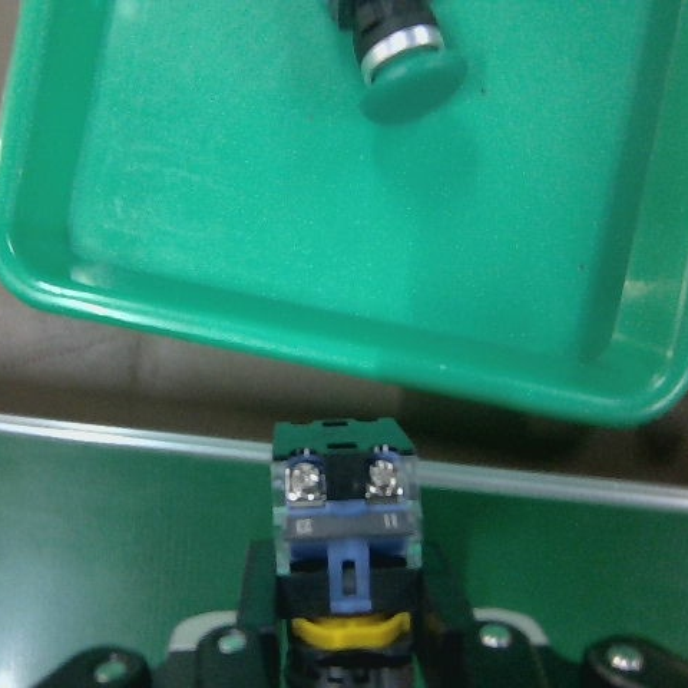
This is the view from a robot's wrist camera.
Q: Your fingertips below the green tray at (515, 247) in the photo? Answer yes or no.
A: yes
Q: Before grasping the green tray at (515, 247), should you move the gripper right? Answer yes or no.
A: yes
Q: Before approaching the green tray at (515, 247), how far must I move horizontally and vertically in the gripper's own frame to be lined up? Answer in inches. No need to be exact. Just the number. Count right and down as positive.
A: (3, -3)
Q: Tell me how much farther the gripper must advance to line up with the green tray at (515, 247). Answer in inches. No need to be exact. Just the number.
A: 4
